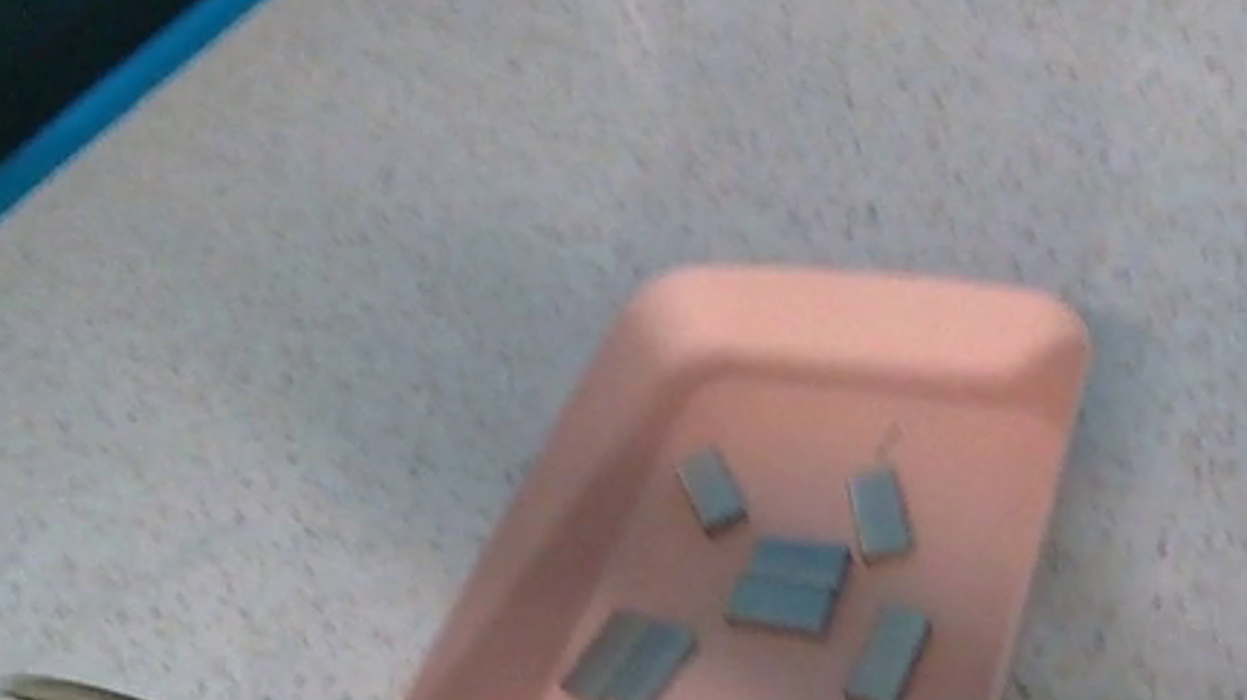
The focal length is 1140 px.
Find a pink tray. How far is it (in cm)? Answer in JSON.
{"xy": [817, 374], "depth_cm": 33.4}
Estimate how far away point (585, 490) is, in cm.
31.5
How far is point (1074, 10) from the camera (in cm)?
40.6
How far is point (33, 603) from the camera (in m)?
0.394
